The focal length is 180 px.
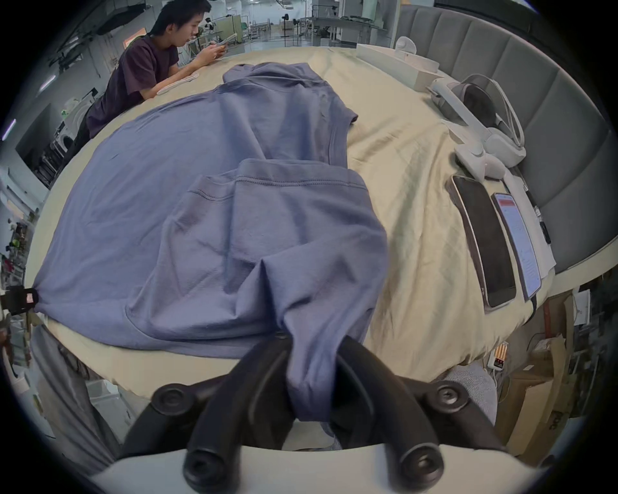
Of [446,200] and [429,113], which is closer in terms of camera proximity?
[446,200]

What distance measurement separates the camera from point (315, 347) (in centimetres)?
8.3

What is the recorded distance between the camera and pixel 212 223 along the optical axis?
129 mm

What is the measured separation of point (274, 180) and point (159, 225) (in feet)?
0.405

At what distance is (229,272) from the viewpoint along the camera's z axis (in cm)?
11.6

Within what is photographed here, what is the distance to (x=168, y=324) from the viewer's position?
9.8 cm

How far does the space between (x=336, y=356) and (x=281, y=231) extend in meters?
0.083

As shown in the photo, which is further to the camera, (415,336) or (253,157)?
(253,157)

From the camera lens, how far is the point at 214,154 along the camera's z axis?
0.570ft

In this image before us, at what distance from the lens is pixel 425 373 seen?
0.099 meters

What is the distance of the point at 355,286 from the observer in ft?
0.360

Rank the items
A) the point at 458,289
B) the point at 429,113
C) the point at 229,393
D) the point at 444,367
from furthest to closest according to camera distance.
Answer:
the point at 429,113 → the point at 458,289 → the point at 444,367 → the point at 229,393

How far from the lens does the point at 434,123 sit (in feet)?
0.726

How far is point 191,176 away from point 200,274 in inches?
4.57

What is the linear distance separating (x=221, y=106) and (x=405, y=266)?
343mm

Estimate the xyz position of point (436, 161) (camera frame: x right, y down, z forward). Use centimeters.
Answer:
(16.1, -10.9, 17.9)

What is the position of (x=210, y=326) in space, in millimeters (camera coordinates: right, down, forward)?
(-63, 51, 101)

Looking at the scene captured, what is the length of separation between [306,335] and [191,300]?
0.086 m

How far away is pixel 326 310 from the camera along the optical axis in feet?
0.328

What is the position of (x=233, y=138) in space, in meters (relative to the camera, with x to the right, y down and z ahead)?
(-0.091, -0.131, 0.184)

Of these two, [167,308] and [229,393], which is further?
[167,308]

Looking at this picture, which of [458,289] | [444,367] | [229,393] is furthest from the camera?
[458,289]

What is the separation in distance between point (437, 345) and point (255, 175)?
0.195 m
